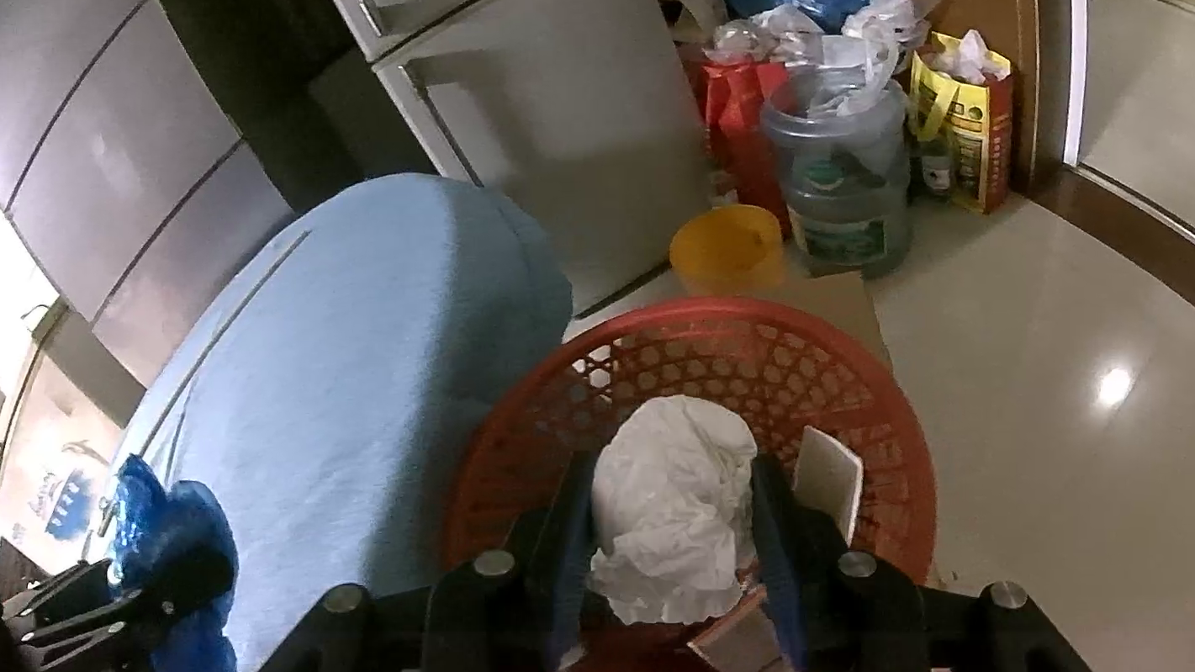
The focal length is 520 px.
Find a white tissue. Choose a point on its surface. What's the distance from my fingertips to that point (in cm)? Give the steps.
Where the fingertips would meet: at (671, 470), depth ~ 12.9 cm
White tissue: at (675, 471), depth ~ 10.2 cm
Ahead = object depth - fingertip depth = 10.2 - 12.9 = -2.7 cm
Right of the fingertips ~ 0.1 cm
Down from the fingertips ~ -0.8 cm
Distance = sqrt(ahead**2 + right**2 + down**2) = sqrt((-2.7)**2 + 0.1**2 + (-0.8)**2) = 2.8 cm
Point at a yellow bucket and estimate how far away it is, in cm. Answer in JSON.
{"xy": [727, 251], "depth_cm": 92.3}
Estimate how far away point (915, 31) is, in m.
0.878
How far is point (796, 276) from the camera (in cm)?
101.0
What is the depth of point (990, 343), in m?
0.796
